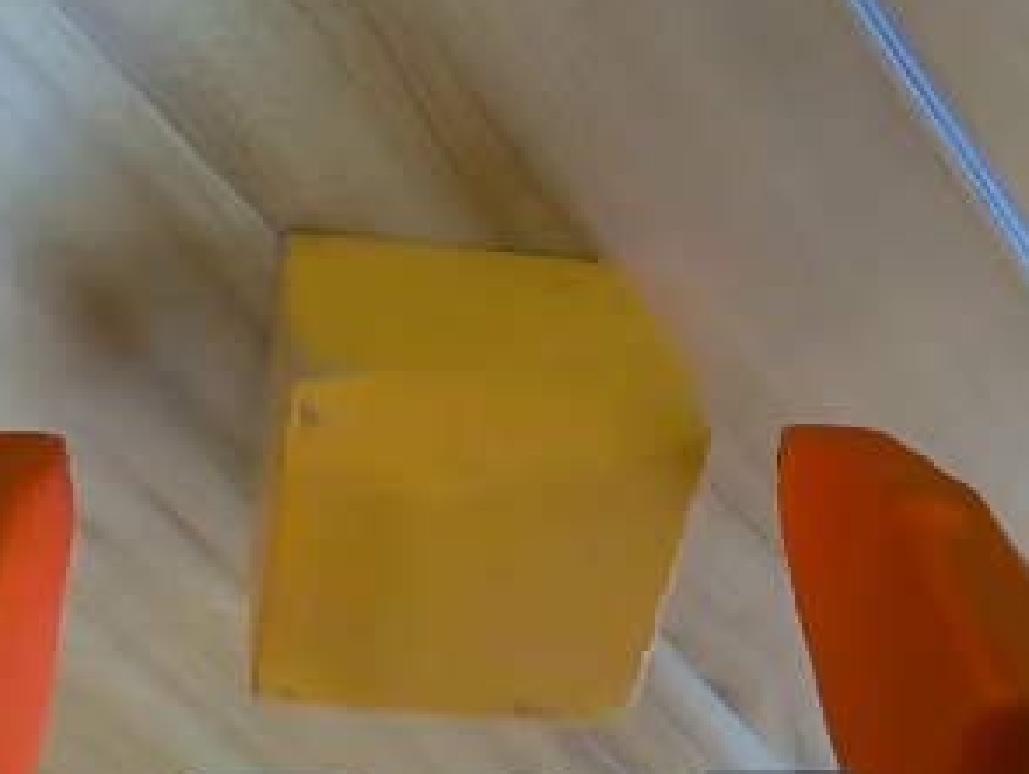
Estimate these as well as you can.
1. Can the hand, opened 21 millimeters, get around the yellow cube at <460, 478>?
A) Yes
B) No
B
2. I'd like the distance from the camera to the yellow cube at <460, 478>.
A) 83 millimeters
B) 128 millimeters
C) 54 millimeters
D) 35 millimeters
B
